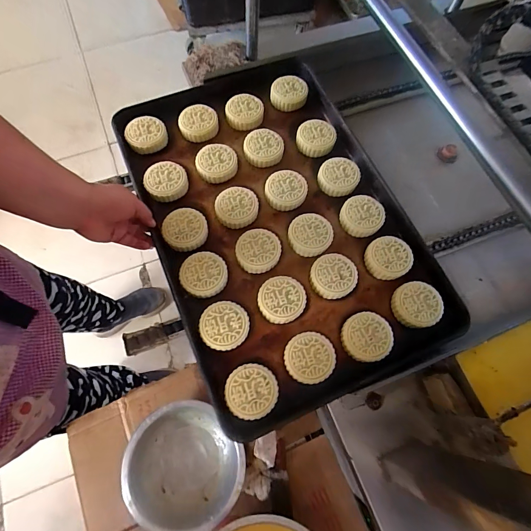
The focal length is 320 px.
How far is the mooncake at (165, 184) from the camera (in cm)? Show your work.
Endpoints: (142, 181), (188, 181)
True size ≈ 8.0 cm
Size in the image = 188 − 142 = 46 px
Depth = focal length × true size ÷ size in the image = 320 × 8.0 ÷ 46 = 55.7 cm
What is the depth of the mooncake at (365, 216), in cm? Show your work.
Endpoints: (339, 216), (385, 216)
True size ≈ 7.9 cm
Size in the image = 385 − 339 = 46 px
Depth = focal length × true size ÷ size in the image = 320 × 7.9 ÷ 46 = 55.0 cm
